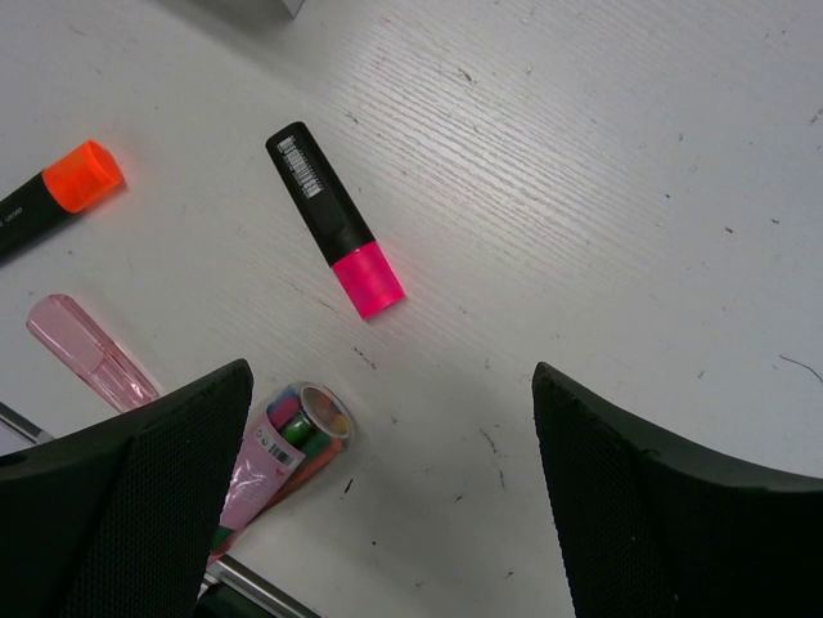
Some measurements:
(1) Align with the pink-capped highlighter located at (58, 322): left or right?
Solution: left
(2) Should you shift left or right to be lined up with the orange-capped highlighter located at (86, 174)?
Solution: left
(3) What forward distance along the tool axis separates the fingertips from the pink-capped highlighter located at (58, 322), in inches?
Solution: 4
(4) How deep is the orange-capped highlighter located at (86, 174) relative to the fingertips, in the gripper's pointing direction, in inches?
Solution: 6
